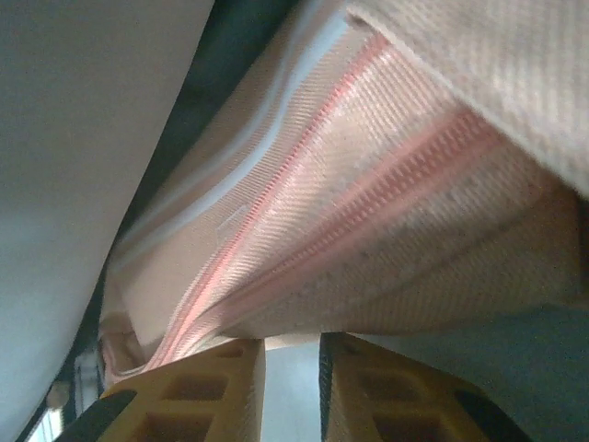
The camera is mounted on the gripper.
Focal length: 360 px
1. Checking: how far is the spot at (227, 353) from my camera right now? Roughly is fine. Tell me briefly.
The depth of the spot at (227, 353) is 8 cm.
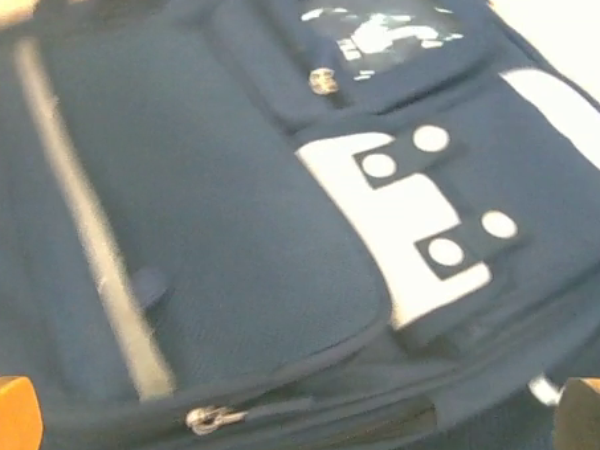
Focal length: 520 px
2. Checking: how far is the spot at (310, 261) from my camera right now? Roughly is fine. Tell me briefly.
The depth of the spot at (310, 261) is 23 cm.
